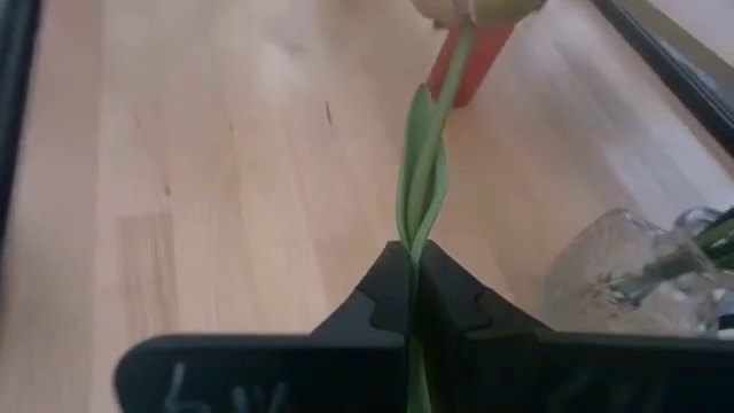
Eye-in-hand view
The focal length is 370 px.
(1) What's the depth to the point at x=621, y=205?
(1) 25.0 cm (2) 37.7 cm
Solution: 2
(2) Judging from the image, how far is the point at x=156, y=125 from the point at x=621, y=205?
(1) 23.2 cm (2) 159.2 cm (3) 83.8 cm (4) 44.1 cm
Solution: 4
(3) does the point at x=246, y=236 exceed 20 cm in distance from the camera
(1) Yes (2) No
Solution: 1
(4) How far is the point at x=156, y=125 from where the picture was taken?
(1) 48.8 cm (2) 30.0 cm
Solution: 2
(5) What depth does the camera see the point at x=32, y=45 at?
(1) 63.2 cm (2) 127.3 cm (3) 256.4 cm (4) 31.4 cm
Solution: 4
